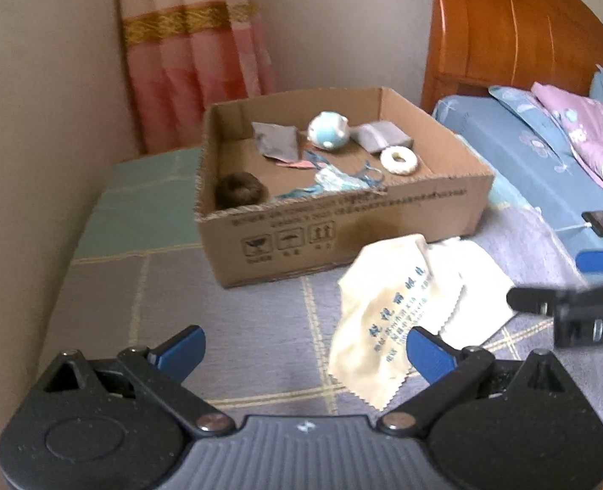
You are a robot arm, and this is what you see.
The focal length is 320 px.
How far into the scene is the spot at (492, 122), counting from the camera? (Unit: cm) A rough figure will do. Return JSON. -> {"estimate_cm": 81}
distance from camera to the spot at (62, 85)? (Unit: cm) A rough figure will do. Return JSON. -> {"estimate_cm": 30}
Find the distance between the spot at (354, 55) and the camera. (Unit: cm) A rough figure will do. Return JSON. -> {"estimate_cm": 99}
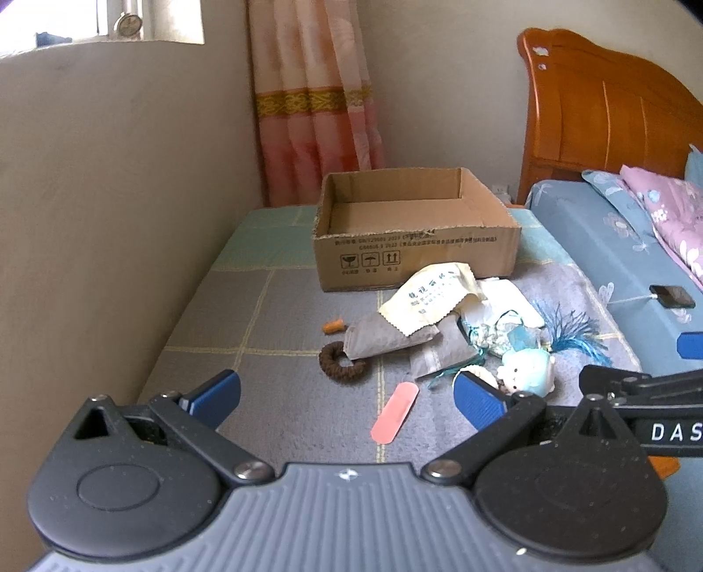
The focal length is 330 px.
How far into the scene is the spot at (80, 289), counting from the camera? (Unit: cm) A rough figure will do. Return JSON. -> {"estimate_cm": 23}
distance from camera to the spot at (152, 131)? (Unit: cm) A rough figure will do. Return JSON. -> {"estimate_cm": 33}
Find the distance between the spot at (327, 535) and the camera. (Unit: cm) A rough figure will do. Return JSON. -> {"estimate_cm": 4}
